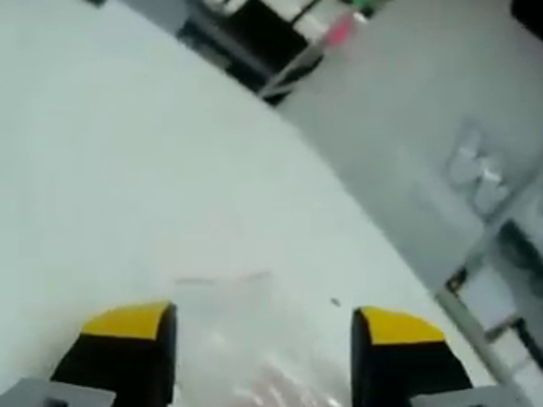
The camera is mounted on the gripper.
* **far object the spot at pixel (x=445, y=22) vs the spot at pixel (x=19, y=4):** the spot at pixel (x=445, y=22)
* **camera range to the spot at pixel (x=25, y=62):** 18 centimeters
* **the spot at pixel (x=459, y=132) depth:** 221 centimeters
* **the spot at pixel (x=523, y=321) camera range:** 176 centimeters
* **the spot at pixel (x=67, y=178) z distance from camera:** 16 centimeters
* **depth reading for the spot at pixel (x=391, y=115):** 244 centimeters
